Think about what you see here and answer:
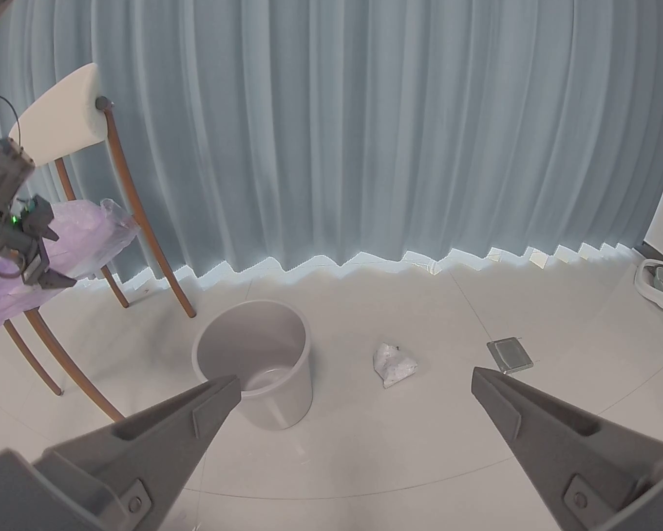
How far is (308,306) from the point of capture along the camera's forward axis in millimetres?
816

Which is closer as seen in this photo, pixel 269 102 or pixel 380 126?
pixel 269 102

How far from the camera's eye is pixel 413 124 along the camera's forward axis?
25.85 inches

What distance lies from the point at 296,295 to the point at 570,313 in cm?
98.9

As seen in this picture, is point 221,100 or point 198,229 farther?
point 198,229

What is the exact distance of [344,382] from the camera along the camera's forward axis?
0.596 m

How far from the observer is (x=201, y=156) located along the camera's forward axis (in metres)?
0.687

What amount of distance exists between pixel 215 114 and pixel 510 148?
37.81 inches

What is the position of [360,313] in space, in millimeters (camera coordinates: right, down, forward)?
(90, 151, 775)

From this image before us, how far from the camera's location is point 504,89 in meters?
0.585

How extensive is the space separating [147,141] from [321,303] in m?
0.813

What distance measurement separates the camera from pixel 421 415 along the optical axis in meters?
0.504

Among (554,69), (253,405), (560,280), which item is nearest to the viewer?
(253,405)

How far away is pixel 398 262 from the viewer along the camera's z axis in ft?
3.175

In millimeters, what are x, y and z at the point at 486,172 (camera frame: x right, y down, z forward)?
(550, -331, 760)

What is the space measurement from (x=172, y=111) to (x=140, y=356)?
0.754 metres

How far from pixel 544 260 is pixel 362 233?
33.57 inches

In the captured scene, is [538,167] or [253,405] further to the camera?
[538,167]

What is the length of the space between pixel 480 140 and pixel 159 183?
1.136 meters

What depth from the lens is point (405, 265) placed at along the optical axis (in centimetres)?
94.9

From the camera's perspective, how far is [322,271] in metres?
0.959

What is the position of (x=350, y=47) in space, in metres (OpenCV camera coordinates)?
(0.036, -0.585, 0.541)

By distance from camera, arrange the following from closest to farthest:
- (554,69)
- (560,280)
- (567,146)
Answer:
(554,69)
(567,146)
(560,280)
